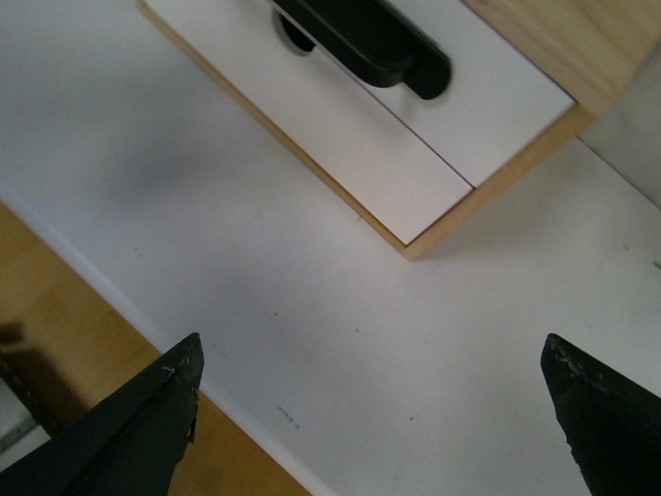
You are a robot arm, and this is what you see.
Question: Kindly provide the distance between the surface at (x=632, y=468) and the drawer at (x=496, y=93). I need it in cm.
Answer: 18.1cm

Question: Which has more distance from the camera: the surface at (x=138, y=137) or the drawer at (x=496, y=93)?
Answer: the surface at (x=138, y=137)

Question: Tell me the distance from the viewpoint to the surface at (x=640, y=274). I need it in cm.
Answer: 43.3cm

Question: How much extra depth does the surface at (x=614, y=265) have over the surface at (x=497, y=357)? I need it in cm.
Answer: 7.5cm

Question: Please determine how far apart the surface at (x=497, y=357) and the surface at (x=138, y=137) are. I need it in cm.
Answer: 35.7cm

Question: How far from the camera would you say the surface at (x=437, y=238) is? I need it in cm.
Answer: 31.5cm

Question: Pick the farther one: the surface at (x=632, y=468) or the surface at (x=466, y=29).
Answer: the surface at (x=466, y=29)

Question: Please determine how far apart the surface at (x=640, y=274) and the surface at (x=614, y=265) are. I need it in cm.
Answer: 3.4cm

